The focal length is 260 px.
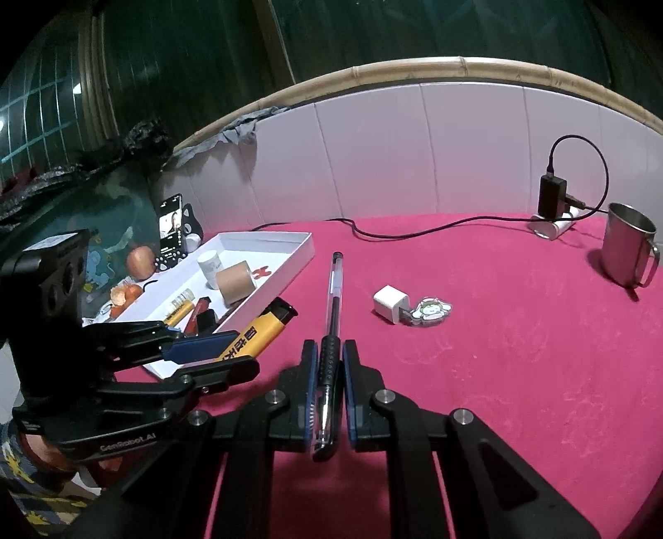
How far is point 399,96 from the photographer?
1.114 ft

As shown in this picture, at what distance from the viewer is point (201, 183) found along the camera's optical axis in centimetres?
57.4

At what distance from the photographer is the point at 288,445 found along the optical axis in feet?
0.21

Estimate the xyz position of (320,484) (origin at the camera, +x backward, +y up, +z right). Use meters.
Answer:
(-0.139, -0.146, -0.006)

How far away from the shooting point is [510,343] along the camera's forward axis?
189 mm

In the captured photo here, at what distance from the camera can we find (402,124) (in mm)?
368

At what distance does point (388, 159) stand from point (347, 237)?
0.16 meters

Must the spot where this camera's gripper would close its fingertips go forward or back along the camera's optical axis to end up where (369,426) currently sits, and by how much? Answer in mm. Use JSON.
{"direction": "back", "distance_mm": 60}

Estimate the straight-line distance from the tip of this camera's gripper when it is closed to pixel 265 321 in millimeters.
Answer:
53

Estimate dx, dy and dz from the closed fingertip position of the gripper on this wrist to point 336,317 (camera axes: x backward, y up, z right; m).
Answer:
(-0.013, 0.015, 0.003)

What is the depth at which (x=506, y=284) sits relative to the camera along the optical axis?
0.25m

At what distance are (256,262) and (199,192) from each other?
33.3 centimetres

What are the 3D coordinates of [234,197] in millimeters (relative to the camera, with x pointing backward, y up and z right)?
(-570, 201, -231)

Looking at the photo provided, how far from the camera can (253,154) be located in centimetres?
48.8

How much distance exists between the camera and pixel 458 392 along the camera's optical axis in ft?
0.56

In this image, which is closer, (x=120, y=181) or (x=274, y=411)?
(x=274, y=411)

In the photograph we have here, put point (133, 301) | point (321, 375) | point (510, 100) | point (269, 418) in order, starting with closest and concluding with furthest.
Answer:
point (269, 418) → point (321, 375) → point (510, 100) → point (133, 301)

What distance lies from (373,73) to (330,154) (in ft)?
0.61

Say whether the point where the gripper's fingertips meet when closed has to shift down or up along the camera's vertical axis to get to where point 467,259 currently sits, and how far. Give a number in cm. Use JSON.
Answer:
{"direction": "up", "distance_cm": 6.4}

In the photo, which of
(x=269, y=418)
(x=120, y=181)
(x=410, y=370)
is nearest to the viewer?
(x=269, y=418)

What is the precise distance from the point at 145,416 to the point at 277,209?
1.708ft

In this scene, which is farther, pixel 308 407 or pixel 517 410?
pixel 517 410

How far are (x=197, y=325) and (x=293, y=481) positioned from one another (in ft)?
0.81

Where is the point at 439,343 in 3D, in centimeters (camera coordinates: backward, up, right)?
(-21.8, -5.9, 10.3)

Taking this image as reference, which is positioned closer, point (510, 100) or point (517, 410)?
point (517, 410)

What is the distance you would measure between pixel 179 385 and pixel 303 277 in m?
0.27

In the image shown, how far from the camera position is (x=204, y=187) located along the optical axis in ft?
1.89
